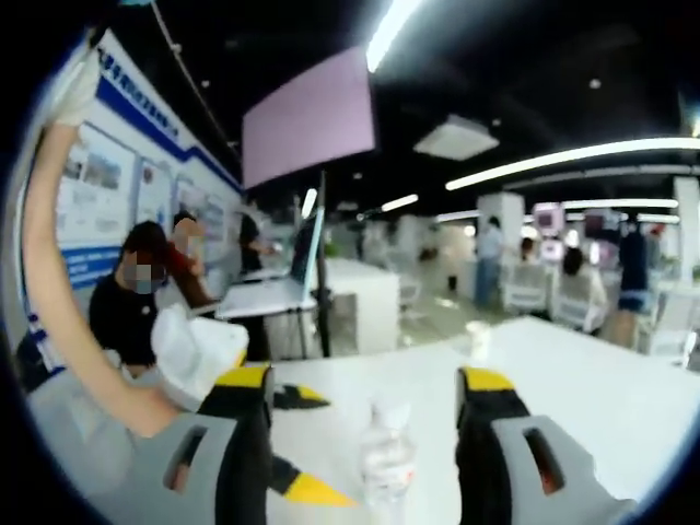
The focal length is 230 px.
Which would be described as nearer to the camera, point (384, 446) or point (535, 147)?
point (384, 446)

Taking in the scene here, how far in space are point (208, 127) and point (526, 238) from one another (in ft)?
15.091

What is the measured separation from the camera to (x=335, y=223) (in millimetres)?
5110

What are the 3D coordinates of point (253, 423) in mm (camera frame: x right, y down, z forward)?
(-38, 55, 61)

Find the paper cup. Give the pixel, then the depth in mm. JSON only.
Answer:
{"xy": [476, 338], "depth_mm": 535}

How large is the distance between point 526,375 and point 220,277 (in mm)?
4114

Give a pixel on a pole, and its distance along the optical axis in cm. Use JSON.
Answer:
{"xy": [323, 284], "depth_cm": 74.0}

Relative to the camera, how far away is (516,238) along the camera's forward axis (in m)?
4.548

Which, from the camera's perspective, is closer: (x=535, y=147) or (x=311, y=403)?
(x=311, y=403)

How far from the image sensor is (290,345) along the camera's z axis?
187.2cm

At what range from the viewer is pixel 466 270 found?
422.1 centimetres

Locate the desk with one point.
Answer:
(590,395)

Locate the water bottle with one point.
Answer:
(387, 459)

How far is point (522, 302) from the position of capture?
2.195m

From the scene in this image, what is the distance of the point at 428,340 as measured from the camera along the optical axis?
243.0 centimetres

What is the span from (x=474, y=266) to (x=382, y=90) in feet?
10.796

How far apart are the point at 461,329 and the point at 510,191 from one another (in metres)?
3.847

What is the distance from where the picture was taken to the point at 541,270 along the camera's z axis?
1997mm

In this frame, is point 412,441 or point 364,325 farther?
point 364,325

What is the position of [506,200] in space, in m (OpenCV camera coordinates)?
(3.382, -1.536, 4.470)

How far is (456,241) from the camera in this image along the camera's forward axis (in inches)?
192.82
